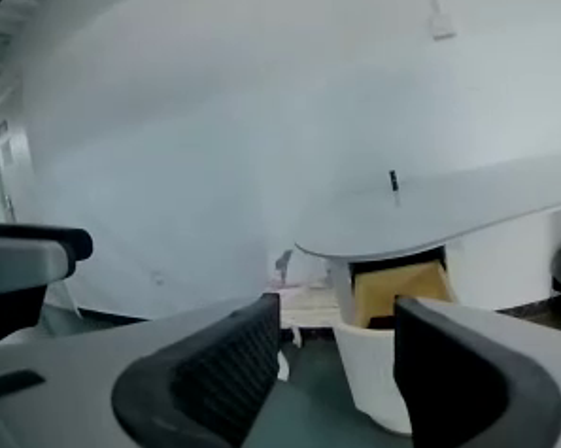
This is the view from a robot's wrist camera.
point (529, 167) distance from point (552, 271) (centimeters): 54.7
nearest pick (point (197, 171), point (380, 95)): point (380, 95)
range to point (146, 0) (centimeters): 117.7
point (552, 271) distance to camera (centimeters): 91.7
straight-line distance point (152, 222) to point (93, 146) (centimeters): 61.9
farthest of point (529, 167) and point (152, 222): point (152, 222)
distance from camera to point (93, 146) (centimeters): 159.2
